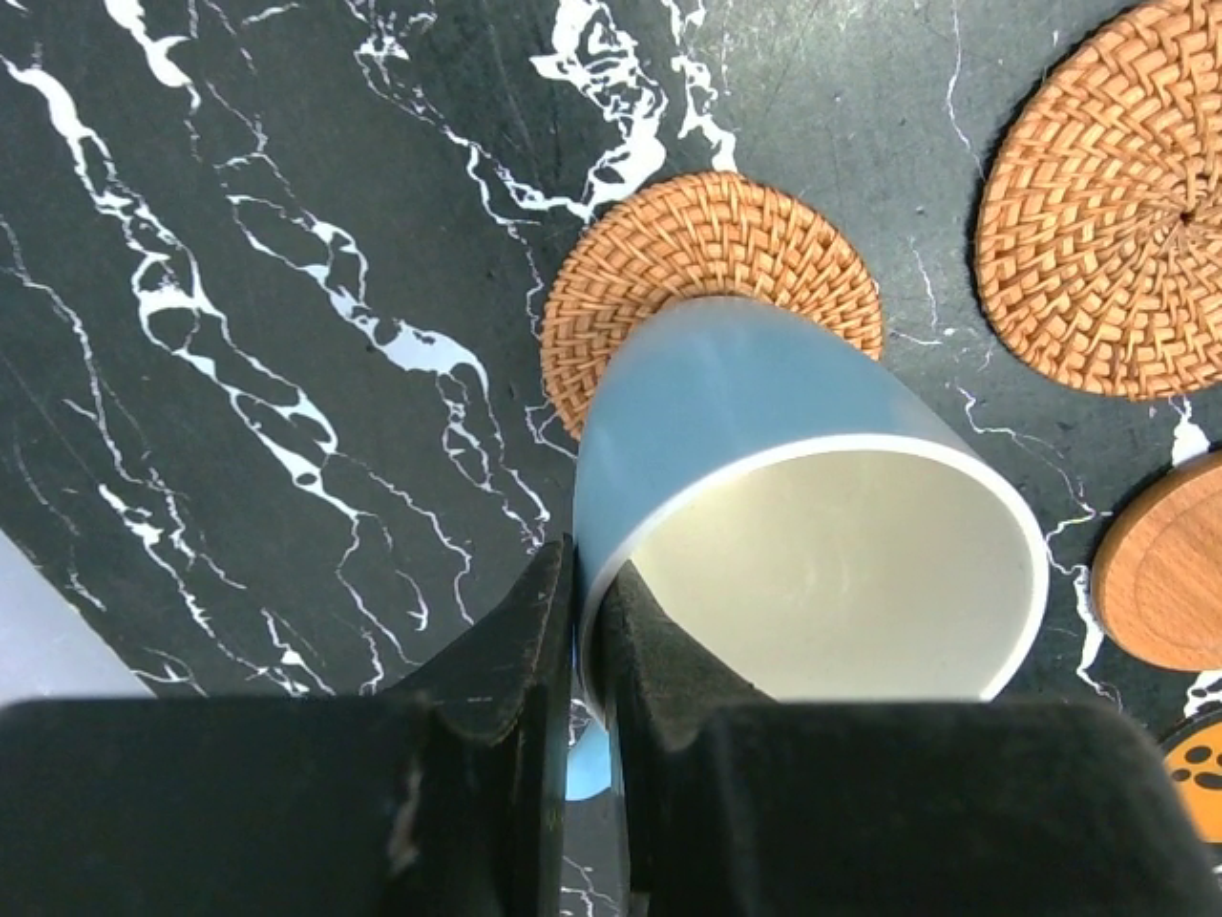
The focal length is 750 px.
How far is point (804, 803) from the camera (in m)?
0.031
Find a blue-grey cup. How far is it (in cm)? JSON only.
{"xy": [799, 511], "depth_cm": 18.9}
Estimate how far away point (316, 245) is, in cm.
21.5
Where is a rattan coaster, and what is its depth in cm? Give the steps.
Pixel: (707, 234)
Edges: (542, 330), (850, 247)
Span in the image = √((850 - 542)² + (330 - 247)²) = 319 px
True span ≈ 8.9 cm
Distance = focal length × true span / span in the image = 750 × 8.9 / 319 = 20.9 cm
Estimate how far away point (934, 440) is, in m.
0.114
